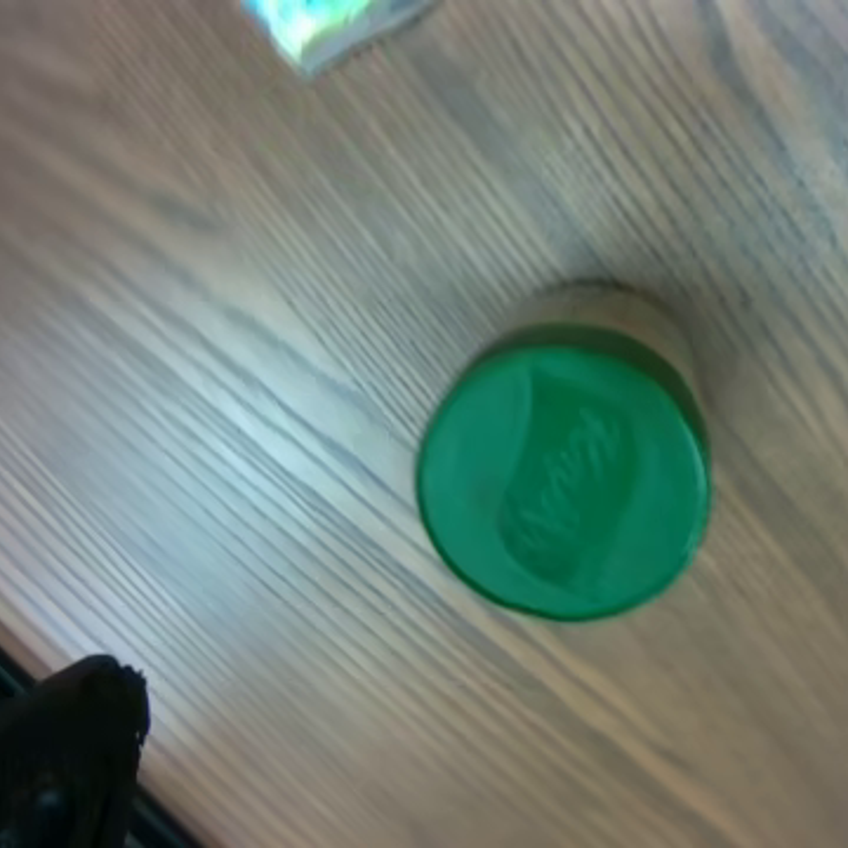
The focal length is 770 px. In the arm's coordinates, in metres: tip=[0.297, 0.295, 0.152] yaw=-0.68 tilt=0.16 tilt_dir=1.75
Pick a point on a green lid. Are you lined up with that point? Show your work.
Green lid: at (566, 448)
Where the gripper would land: (576, 475)
Error right in the image ≈ -0.002 m
Error up in the image ≈ 0.006 m
Image right, in the arm's axes = (cos(yaw), sin(yaw)) = (cos(-0.68), sin(-0.68)) = (0.778, -0.629)
Image up, in the arm's axes = (-sin(yaw), cos(yaw)) = (0.629, 0.778)
Move = error right × image right + error up × image up = -0.002 × (0.778, -0.629) + 0.006 × (0.629, 0.778) = (0.002, 0.006) m
Target = tip + move = (0.297, 0.295) + (0.002, 0.006) = (0.299, 0.301) m
Distance to move = √(0.002² + 0.006²) = 0.006 m
Lined up (within 0.02 m)? 0.006 < 0.02, so yes
